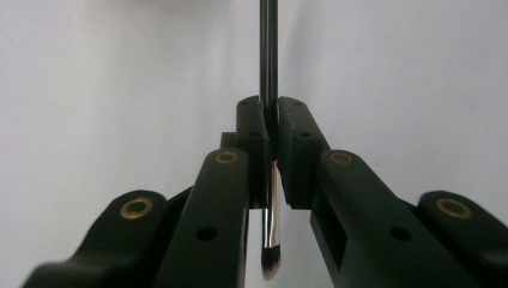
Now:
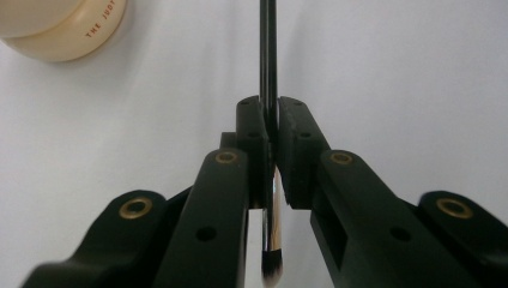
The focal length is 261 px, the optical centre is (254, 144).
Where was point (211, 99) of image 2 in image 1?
[317, 18]
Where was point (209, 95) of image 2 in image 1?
[314, 14]
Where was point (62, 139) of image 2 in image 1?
[151, 71]
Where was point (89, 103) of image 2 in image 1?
[177, 32]
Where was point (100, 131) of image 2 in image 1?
[192, 60]
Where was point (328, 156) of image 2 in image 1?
on the gripper
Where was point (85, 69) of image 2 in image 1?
out of view
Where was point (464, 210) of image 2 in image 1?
on the gripper
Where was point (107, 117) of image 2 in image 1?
[199, 44]
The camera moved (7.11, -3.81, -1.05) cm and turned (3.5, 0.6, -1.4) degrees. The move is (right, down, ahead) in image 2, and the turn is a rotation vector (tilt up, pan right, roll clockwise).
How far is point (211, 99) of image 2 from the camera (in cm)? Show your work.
Match in image 1: (317, 18)
Lens distortion: small
Corrected for the turn = (317, 18) rotated by (-3.5, -0.6, 1.4) degrees = (315, 39)
Shift in x = 315 − 211 = 104 px
Pixels from centre = 315 − 254 = 61 px
Depth = (focal length × move right − pixels from centre × move ahead) ÷ shift = (261 × 7.11 − 61 × (-1.05)) ÷ 104 = (1855.71 − (-64.05)) ÷ 104 = 1919.76 ÷ 104 = 18.5 cm
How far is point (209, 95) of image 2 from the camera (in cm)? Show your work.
Match in image 1: (314, 14)
Lens distortion: small
Corrected for the turn = (314, 14) rotated by (-3.5, -0.6, 1.4) degrees = (312, 35)
Shift in x = 312 − 209 = 103 px
Pixels from centre = 312 − 254 = 58 px
Depth = (focal length × move right − pixels from centre × move ahead) ÷ shift = (261 × 7.11 − 58 × (-1.05)) ÷ 103 = (1855.71 − (-60.9)) ÷ 103 = 1916.61 ÷ 103 = 18.6 cm
